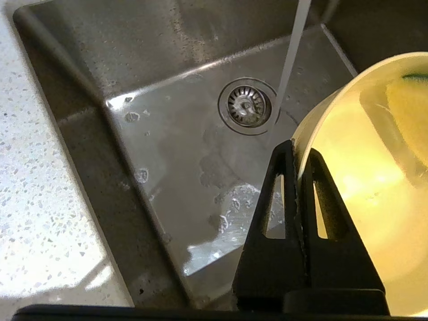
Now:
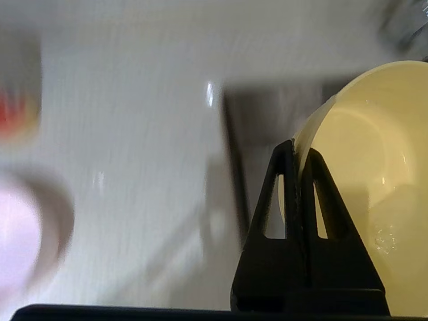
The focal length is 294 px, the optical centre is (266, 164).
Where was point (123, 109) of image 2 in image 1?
out of view
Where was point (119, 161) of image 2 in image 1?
out of view
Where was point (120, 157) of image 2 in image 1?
out of view
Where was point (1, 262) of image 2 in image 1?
out of view
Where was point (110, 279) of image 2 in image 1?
out of view
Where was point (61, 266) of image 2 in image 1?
out of view
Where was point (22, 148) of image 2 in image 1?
out of view
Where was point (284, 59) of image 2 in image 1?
out of view
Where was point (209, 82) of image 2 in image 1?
out of view
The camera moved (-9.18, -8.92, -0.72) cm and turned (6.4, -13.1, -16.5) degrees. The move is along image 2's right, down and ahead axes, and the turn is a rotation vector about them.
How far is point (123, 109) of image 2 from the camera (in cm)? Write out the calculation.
Match in image 1: out of view, so can't triangulate
Depth ≈ 34.3 cm
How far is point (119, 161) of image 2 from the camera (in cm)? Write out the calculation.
Match in image 1: out of view, so can't triangulate
Depth ≈ 32.2 cm
